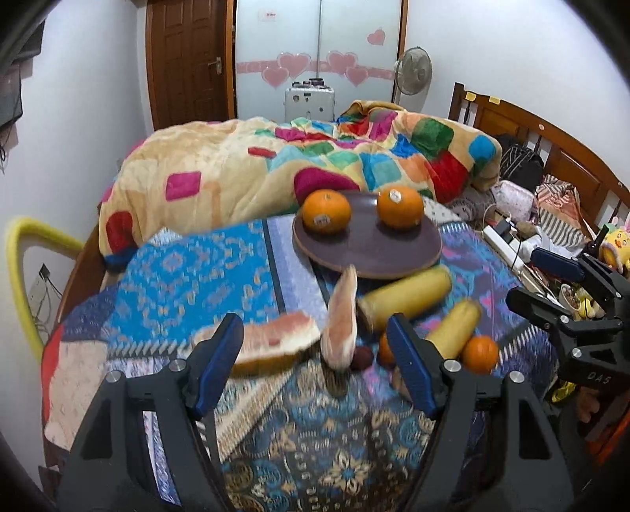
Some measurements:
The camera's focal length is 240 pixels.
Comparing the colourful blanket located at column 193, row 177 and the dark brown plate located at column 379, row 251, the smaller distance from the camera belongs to the dark brown plate.
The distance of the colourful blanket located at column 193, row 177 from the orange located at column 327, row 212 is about 15.4 inches.
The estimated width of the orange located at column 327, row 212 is 2.4 inches.
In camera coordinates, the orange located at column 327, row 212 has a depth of 11.0 inches.
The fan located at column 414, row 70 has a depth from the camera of 50.1 inches.
